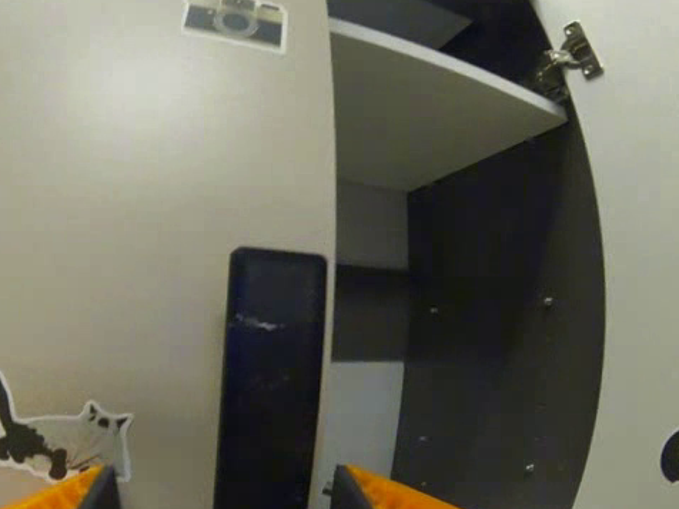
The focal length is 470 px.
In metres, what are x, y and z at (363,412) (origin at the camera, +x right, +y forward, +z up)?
(0.037, 0.529, -0.217)

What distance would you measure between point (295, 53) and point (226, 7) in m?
0.04

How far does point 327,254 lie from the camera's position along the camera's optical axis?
17.6cm

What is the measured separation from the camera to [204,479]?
0.454 ft

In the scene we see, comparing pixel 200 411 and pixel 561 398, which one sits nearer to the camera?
pixel 200 411

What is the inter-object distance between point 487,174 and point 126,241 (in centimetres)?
39.1

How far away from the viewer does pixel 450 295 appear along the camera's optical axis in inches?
19.55

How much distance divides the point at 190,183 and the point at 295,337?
0.08m

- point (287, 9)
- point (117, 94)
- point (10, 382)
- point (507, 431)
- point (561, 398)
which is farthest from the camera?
point (507, 431)

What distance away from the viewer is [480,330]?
1.450 feet

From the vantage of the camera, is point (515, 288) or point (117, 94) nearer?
point (117, 94)

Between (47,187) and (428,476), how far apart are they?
504 millimetres

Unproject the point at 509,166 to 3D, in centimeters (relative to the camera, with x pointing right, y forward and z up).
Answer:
(16.9, 41.6, 9.5)

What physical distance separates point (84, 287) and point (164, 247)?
0.03 m

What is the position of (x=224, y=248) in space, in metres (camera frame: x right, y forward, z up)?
(-0.041, 0.158, 0.002)

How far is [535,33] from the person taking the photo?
355mm

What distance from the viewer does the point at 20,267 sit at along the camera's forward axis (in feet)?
0.41

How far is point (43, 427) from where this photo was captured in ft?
0.38

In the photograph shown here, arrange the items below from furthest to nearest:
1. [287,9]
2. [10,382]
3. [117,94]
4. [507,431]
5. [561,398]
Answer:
[507,431] > [561,398] > [287,9] > [117,94] > [10,382]

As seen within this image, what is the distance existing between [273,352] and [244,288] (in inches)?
0.87

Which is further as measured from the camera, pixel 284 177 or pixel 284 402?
pixel 284 177

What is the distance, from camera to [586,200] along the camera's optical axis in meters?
0.33

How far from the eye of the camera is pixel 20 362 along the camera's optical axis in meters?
0.12
